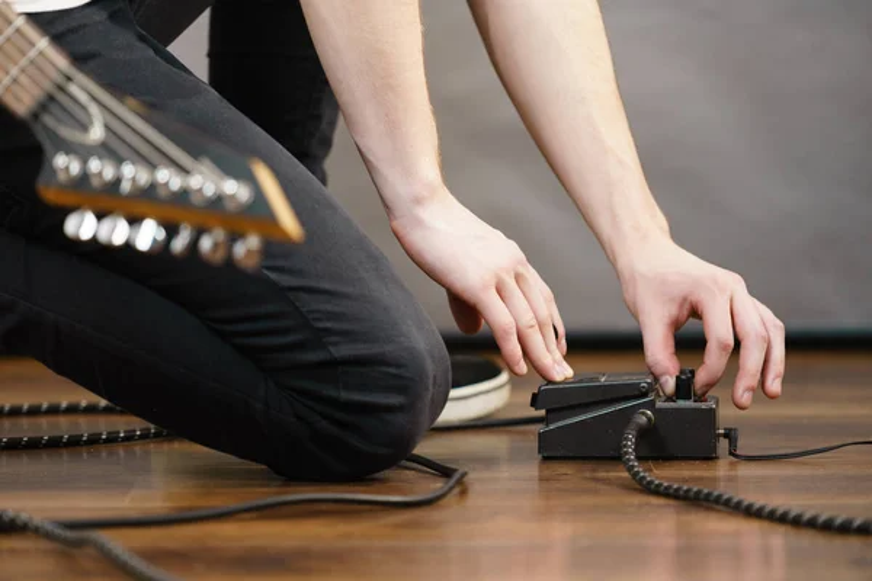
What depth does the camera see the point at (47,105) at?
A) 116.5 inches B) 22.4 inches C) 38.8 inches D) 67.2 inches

C

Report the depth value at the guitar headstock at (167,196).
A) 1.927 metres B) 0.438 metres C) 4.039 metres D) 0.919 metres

D

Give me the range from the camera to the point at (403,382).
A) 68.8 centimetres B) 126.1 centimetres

B

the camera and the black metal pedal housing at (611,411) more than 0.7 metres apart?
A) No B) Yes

B

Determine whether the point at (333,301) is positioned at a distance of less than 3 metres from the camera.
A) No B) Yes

B

